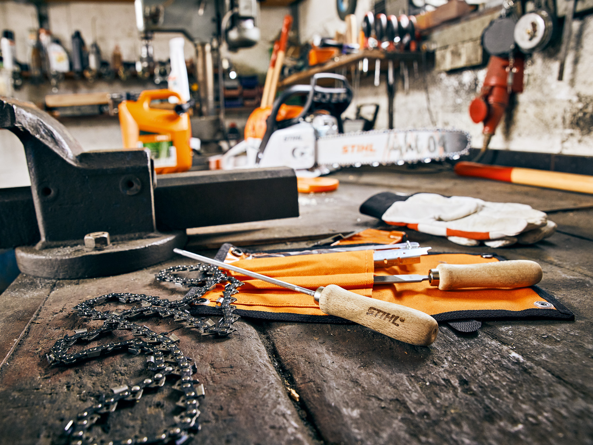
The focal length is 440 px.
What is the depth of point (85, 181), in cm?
48.3
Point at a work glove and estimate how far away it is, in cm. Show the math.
Location: (462, 219)
Endpoints: (361, 205), (554, 229)
Size in the image = sqrt((554 - 361)^2 + (229 - 205)^2) = 194 px
Actual size: about 25.7 cm
Distance = focal length * actual size / size in the image = 440 * 25.7 / 194 = 58.3 cm
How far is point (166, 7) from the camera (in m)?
1.138
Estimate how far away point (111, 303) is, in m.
0.414
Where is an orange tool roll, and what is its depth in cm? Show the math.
Location: (362, 282)
Endpoints: (207, 293), (570, 314)
Size in the image = sqrt((570 - 207)^2 + (314 - 293)^2) = 364 px
Actual size: about 33.6 cm
Distance = focal length * actual size / size in the image = 440 * 33.6 / 364 = 40.6 cm
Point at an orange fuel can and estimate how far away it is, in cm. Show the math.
Location: (157, 131)
Endpoints: (133, 100), (188, 169)
Size in the image = sqrt((188 - 133)^2 + (169 - 100)^2) = 88 px
Actual size: about 22.2 cm
Distance = focal length * actual size / size in the image = 440 * 22.2 / 88 = 111.0 cm
